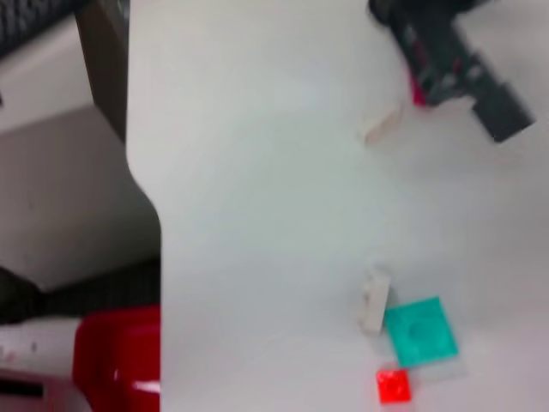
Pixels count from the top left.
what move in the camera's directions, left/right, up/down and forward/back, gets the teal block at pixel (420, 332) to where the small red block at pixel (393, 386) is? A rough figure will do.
2 centimeters left, 3 centimeters down, 1 centimeter back.
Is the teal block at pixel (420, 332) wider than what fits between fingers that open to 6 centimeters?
Nope.
